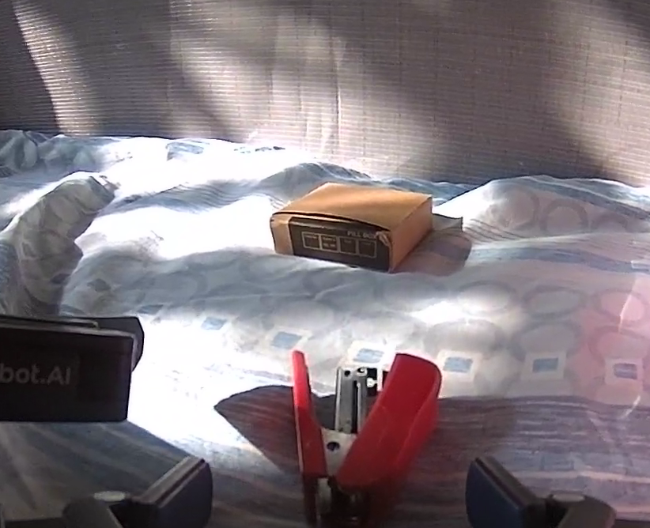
depth at point (x=105, y=396):
10.8 centimeters
point (x=136, y=488) z distance from camera:
15.7 centimeters
depth at point (x=609, y=81):
32.8 centimeters
point (x=609, y=81) to point (x=243, y=467) straight line:
31.2 centimeters
estimated depth of point (x=243, y=467):
16.6 centimeters
point (x=49, y=496) camera range:
15.1 centimeters
proximity winner point (x=546, y=218) vs point (x=577, y=449):
point (x=577, y=449)
